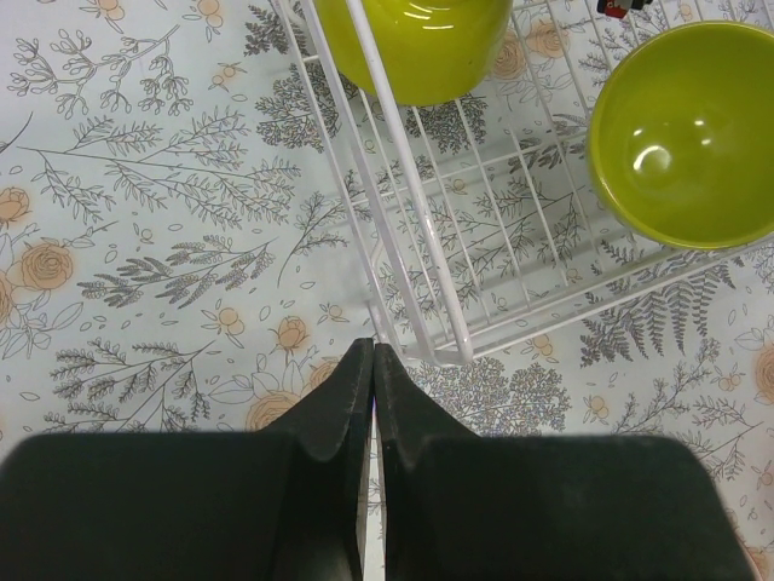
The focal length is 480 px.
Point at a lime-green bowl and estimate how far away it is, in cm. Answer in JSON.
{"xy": [681, 138], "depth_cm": 26.6}
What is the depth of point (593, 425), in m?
0.322
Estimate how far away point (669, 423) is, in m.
0.333
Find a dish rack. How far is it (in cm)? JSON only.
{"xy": [490, 247], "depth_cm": 31.7}
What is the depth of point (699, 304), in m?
0.344
